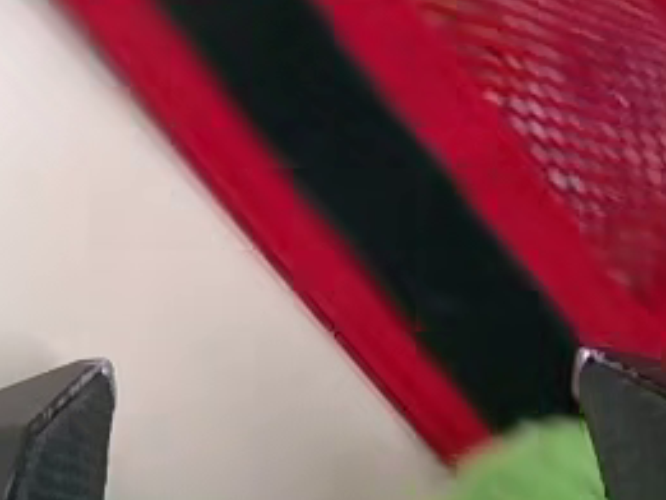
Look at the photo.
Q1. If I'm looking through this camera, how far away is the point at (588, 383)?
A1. 10.9 centimeters.

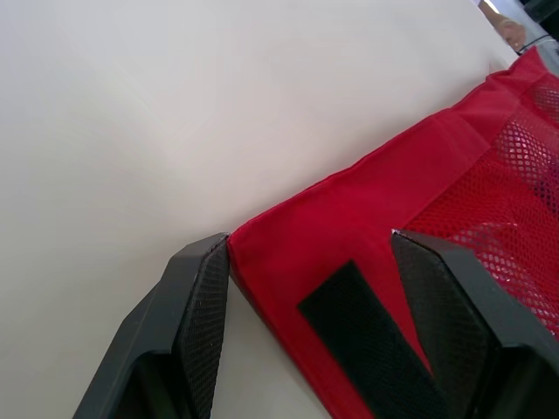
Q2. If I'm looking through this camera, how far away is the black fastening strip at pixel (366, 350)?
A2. 10.1 centimeters.

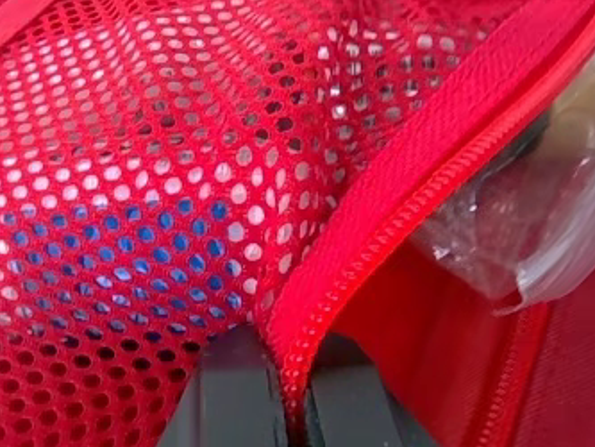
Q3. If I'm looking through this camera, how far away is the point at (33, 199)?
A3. 11.2 centimeters.

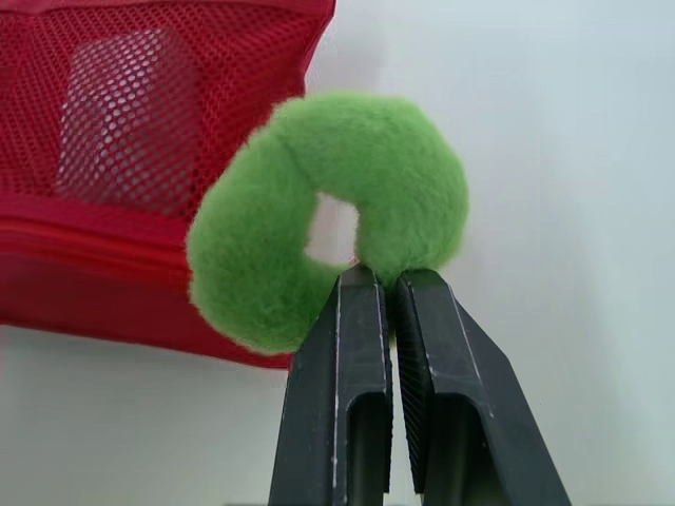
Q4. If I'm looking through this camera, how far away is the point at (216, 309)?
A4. 8.8 centimeters.

